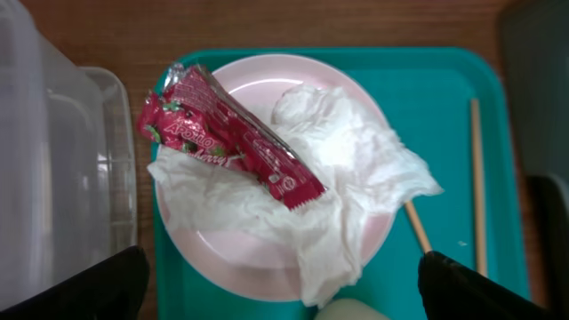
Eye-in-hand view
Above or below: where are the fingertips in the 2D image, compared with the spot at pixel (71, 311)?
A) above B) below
A) above
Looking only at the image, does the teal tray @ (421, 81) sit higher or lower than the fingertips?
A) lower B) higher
B) higher
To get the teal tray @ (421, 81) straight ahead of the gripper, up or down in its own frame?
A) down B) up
B) up
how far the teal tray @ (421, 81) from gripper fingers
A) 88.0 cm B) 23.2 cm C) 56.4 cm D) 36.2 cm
B) 23.2 cm
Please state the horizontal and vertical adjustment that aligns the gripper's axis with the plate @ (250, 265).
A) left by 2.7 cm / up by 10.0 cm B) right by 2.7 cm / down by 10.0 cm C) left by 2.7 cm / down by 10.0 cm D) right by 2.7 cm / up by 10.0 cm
C) left by 2.7 cm / down by 10.0 cm
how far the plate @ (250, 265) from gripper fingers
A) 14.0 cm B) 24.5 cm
A) 14.0 cm
